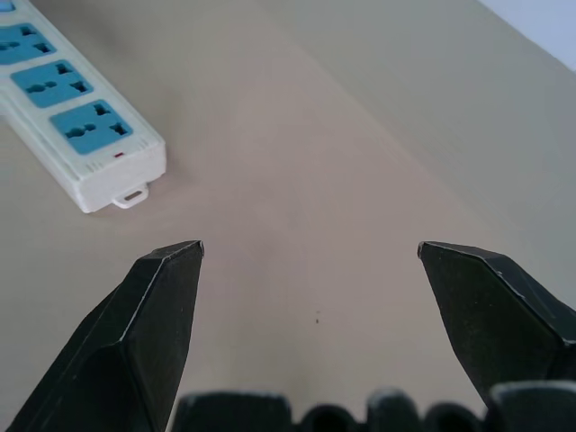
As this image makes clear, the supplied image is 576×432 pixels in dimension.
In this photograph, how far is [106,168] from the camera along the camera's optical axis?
195 millimetres

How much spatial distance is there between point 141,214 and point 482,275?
199 mm

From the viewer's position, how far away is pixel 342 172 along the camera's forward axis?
297mm

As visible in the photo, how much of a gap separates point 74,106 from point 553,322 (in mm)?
241

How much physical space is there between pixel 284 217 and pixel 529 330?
199 millimetres

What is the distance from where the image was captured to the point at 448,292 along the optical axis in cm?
8.9

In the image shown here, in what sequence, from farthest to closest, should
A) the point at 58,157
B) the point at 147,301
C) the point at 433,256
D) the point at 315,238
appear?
the point at 315,238, the point at 58,157, the point at 433,256, the point at 147,301

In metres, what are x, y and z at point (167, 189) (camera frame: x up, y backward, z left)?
(0.017, -0.239, 0.077)

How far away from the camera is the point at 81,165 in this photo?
190mm

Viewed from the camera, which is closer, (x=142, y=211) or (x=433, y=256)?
(x=433, y=256)

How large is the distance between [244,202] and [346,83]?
19.0 centimetres

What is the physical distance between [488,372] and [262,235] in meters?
0.180

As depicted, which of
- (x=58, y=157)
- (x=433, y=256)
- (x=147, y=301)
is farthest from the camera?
(x=58, y=157)

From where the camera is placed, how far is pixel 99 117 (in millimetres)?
209

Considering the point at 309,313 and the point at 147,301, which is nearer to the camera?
the point at 147,301

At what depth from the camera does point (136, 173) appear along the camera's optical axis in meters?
0.214

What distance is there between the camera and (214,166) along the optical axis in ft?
0.854

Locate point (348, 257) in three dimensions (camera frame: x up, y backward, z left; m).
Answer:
(-0.030, -0.254, -0.047)

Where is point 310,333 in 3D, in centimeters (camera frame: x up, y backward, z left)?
(-7.3, -21.8, -1.7)

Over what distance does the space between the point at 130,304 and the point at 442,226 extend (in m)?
0.286

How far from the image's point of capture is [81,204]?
0.664 ft

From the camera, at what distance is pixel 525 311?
0.064m
